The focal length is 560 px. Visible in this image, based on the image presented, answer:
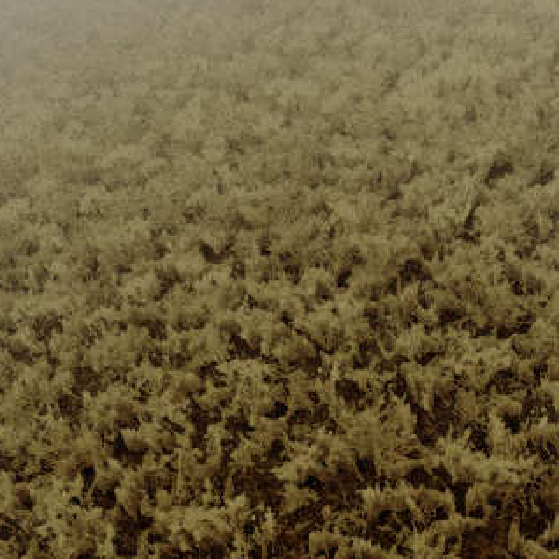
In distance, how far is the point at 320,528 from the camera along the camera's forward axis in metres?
4.87

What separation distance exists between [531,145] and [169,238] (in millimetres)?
5012

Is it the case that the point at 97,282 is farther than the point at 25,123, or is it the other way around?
the point at 25,123

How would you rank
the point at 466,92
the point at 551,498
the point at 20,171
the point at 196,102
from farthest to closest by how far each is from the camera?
the point at 196,102, the point at 20,171, the point at 466,92, the point at 551,498

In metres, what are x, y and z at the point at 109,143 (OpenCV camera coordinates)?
(-3.20, -2.56, 10.25)

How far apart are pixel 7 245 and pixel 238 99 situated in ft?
18.1

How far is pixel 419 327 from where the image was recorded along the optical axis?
5942 mm

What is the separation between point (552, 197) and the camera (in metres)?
7.07

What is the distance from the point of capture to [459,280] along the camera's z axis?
6.02 metres

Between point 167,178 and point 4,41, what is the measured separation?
11.6m

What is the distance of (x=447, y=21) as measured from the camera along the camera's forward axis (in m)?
11.4

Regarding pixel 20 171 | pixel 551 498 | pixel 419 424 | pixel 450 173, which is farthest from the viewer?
pixel 20 171

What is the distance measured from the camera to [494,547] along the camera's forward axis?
179 inches

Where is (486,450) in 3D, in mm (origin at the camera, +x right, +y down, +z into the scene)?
(1789, 1497, 5125)

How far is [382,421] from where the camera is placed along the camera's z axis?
550cm

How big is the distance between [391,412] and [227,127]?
21.0ft

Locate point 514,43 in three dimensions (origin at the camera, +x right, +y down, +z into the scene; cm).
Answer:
(400, -409, 992)

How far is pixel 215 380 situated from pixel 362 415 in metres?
1.94

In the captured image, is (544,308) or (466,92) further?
(466,92)

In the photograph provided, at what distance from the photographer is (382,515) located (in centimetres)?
486

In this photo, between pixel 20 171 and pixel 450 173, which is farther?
pixel 20 171

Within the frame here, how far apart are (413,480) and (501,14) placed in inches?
359

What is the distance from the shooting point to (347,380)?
19.3 feet
